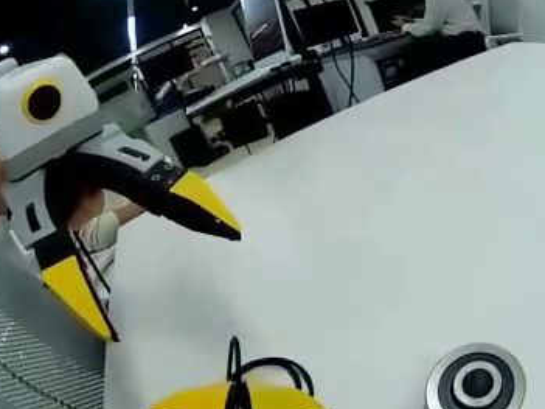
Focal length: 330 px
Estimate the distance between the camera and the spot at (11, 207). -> The distance from the camera to the spot at (11, 207) is 155mm.
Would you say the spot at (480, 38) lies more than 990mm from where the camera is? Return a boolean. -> true
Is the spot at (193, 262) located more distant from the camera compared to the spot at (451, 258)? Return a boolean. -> true
